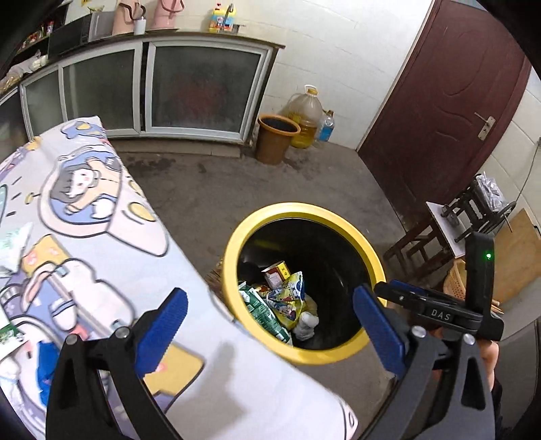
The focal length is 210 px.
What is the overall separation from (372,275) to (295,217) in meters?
0.18

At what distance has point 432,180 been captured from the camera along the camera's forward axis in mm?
1076

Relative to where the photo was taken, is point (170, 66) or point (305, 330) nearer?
point (305, 330)

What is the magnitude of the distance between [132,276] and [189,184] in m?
0.92

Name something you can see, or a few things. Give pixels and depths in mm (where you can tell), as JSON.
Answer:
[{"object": "water bottle", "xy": [326, 127]}, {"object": "dark red door", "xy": [446, 101]}, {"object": "pale wrapper", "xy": [13, 243]}, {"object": "green-and-white packet", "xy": [262, 309], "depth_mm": 403}, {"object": "cartoon-print tablecloth", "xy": [101, 237], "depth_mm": 184}, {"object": "oil jug", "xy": [306, 115], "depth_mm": 1376}]

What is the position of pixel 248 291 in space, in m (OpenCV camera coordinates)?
(-0.045, 0.123, 0.406)

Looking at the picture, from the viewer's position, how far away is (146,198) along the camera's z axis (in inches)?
34.43

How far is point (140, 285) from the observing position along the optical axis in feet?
0.57

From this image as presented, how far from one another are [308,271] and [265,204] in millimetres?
641

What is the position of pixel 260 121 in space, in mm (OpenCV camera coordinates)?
(-57, -640, 1096)

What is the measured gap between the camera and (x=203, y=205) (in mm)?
949

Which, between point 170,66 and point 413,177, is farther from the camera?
point 413,177

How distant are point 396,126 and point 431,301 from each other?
5.859 ft

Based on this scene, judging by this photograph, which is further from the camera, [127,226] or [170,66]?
[170,66]

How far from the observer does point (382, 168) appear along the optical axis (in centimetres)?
156.5

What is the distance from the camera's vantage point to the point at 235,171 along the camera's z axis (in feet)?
3.81

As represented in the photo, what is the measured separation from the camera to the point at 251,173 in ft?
3.89

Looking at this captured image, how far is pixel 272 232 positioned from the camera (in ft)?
1.24
